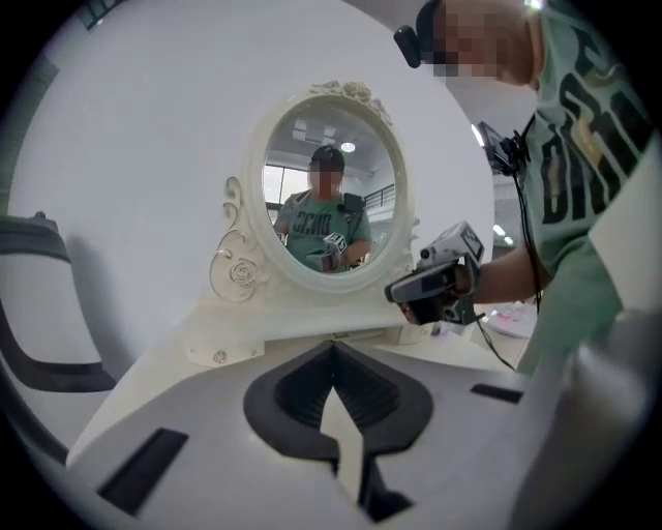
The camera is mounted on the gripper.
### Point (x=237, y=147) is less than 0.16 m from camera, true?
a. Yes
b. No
b

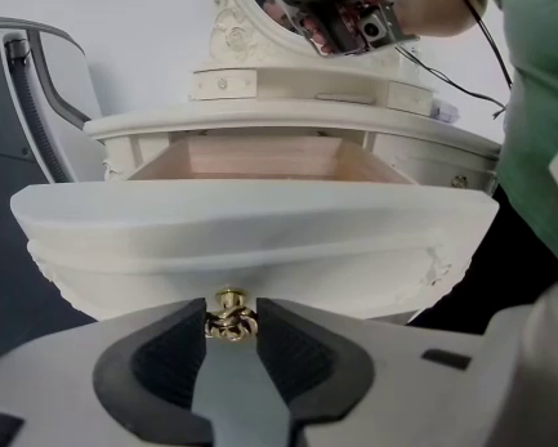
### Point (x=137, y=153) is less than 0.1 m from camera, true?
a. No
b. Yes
a

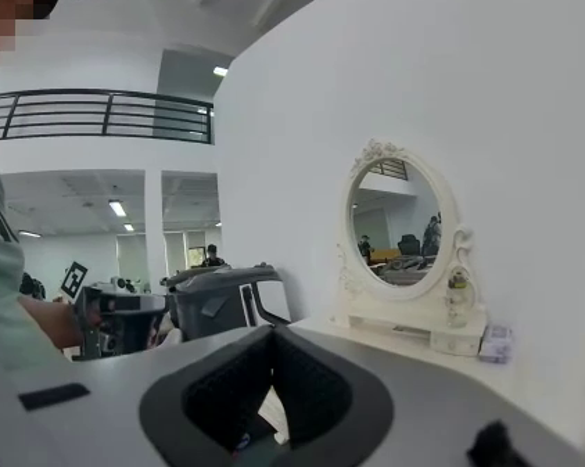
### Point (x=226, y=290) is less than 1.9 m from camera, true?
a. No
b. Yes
b

